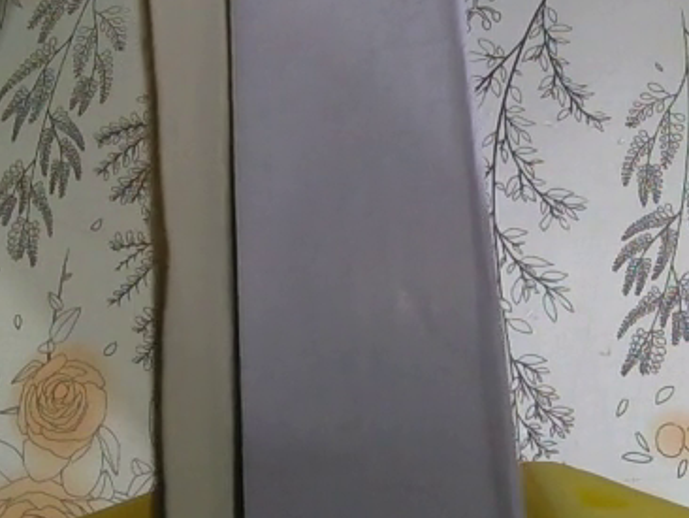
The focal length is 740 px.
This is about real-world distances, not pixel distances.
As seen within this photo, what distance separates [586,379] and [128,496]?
0.427 feet

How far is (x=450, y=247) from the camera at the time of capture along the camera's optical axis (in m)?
0.08

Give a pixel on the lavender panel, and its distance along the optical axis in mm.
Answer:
(341,255), 77 mm

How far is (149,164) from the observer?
0.23m

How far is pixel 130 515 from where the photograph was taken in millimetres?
80

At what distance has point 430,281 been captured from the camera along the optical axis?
0.08 metres

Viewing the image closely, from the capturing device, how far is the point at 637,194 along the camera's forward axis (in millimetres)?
209

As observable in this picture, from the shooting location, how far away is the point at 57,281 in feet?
0.72

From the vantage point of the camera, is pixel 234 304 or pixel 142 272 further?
pixel 142 272

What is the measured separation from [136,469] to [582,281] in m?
0.14

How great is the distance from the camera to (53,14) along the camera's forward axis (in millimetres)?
239

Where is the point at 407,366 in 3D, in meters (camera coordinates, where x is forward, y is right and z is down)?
(0.075, 0.006, 0.011)

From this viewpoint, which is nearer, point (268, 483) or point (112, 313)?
point (268, 483)

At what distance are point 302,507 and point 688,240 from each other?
17.1cm

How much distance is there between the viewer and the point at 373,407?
74 mm

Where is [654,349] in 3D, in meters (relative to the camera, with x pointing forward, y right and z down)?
(0.200, 0.086, 0.025)

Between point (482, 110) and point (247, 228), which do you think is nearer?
point (247, 228)

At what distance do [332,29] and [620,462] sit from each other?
0.16m
